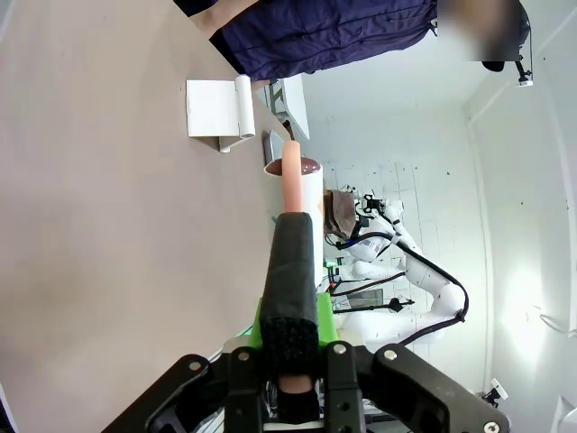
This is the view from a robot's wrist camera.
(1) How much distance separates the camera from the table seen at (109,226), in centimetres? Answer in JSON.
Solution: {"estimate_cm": 30.6}
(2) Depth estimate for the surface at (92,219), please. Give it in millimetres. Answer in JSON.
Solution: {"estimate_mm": 282}
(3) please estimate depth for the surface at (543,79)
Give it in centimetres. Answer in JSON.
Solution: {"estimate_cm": 166.8}
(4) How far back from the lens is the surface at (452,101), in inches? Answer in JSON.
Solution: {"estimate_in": 136.1}
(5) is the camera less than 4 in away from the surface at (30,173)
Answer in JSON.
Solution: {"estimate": false}
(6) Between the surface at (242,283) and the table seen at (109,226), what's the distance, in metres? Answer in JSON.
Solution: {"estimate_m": 0.379}
